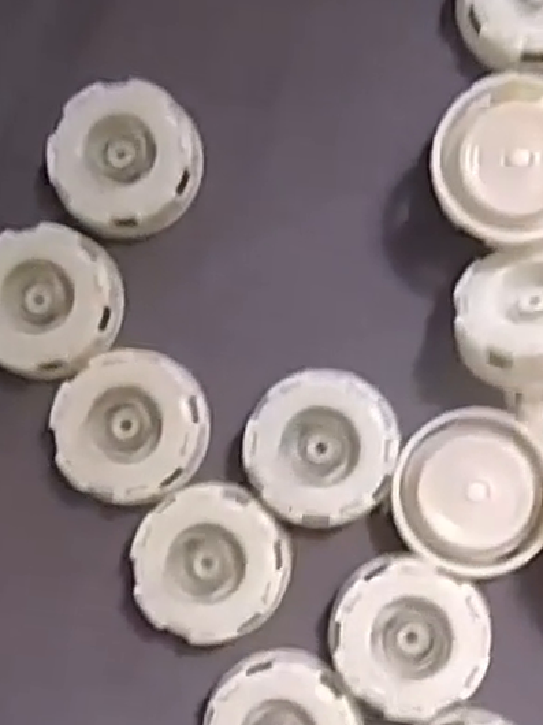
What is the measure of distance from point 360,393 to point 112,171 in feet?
0.473

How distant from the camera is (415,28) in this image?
459 millimetres

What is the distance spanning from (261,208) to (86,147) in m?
0.080

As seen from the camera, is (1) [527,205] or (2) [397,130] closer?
(1) [527,205]

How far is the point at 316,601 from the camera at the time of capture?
0.434 m

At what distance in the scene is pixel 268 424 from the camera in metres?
0.424

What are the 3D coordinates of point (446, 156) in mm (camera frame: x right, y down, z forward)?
(69, -81, 413)

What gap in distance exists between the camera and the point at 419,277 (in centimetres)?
44.8

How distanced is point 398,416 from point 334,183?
10.7 cm

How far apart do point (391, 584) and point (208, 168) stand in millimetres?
197

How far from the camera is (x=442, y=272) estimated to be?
17.52 inches

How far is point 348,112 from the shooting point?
46.1cm

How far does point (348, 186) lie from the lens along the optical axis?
0.459 meters

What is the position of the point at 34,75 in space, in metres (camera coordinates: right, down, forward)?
(-0.104, -0.126, 0.462)

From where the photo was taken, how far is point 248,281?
462 mm

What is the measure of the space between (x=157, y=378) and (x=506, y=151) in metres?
0.166

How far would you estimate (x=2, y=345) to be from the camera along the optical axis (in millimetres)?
441

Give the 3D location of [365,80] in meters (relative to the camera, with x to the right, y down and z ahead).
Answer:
(0.041, -0.124, 0.461)

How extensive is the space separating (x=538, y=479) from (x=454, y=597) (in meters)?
0.058
